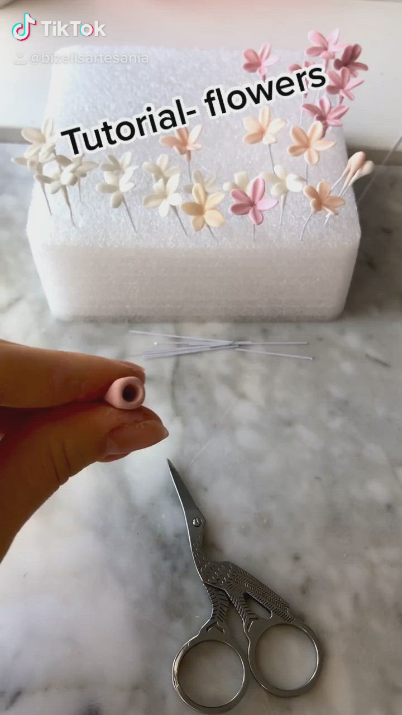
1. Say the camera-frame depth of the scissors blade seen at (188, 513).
30.7 centimetres from the camera.
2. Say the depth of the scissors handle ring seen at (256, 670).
28.2 centimetres from the camera.
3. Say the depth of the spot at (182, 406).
33.5 centimetres from the camera.
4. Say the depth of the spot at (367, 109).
41.2 centimetres from the camera.
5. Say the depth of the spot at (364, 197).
39.7 centimetres from the camera.
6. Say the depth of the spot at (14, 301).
36.2 centimetres from the camera.
